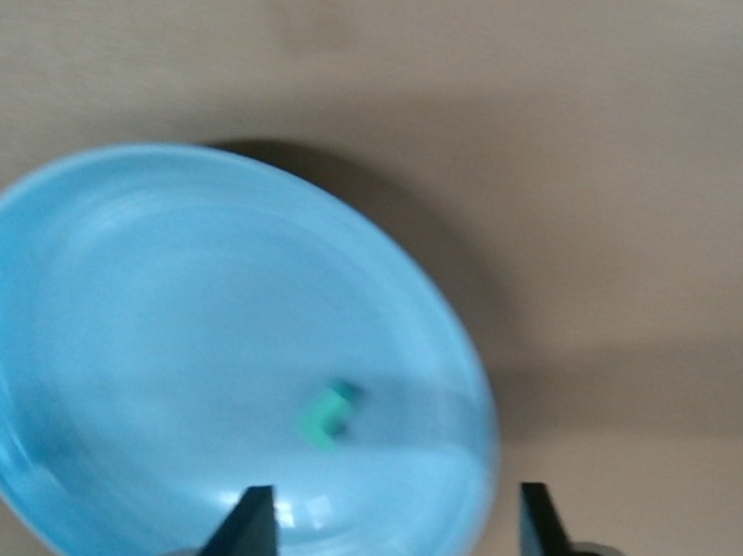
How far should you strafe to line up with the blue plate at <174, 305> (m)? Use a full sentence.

The sideways correction needed to align the end effector with the blue plate at <174, 305> is 0.084 meters to the left.

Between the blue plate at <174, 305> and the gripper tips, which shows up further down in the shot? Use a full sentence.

The gripper tips are further down in the shot.

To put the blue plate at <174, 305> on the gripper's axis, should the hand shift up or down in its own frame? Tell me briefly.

It's up in the gripper's frame.

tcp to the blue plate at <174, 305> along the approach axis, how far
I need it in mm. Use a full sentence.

To be level with the blue plate at <174, 305>, the gripper must still advance 46 millimeters.

